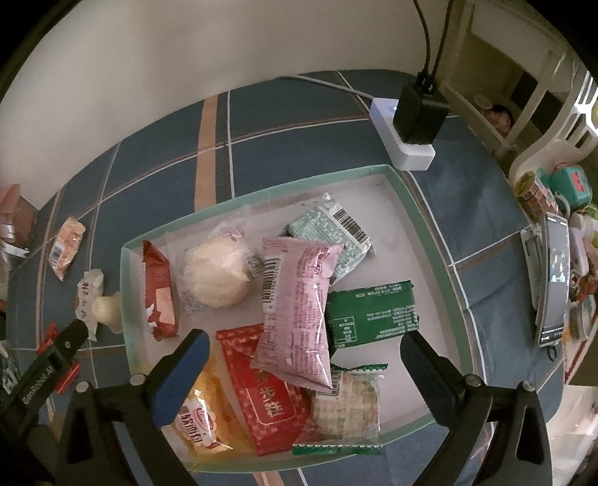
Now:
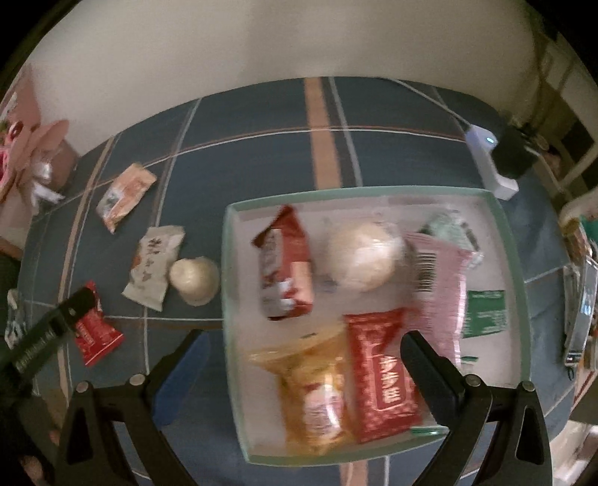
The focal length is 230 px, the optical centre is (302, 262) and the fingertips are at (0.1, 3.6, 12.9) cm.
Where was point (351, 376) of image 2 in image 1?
[232, 390]
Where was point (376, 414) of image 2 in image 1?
[263, 428]
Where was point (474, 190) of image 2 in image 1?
[361, 169]
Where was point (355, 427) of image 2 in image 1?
[250, 439]
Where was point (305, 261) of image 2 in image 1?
[165, 286]
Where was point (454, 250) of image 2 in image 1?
[302, 250]
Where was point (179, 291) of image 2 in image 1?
[101, 323]
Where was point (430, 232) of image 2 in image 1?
[290, 233]
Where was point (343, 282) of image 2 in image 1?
[201, 300]
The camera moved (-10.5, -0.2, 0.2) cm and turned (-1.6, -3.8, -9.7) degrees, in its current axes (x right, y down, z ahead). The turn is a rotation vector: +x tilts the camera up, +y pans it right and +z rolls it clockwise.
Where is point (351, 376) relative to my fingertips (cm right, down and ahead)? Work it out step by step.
Match in image 1: (232, 390)
Lens distortion: too large to triangulate
Depth by eye ≈ 16.9 cm
Right of the camera ≈ 4.0 cm
Down from the camera ≈ 9.4 cm
From the fingertips = (right, down, depth) - fingertips = (4.0, 9.4, 16.9) - (0.1, 3.6, 12.9) = (3.9, 5.8, 4.0) cm
If I closed now, would that point be between the fingertips? no
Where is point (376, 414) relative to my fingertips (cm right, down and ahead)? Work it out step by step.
Match in image 1: (263, 428)
Lens distortion: too large to triangulate
Depth by eye ≈ 15.2 cm
Right of the camera ≈ 6.1 cm
Down from the camera ≈ 12.6 cm
From the fingertips = (right, down, depth) - fingertips = (6.1, 12.6, 15.2) - (0.1, 3.6, 12.9) = (6.0, 9.0, 2.3) cm
If I closed now, would that point be between the fingertips? no
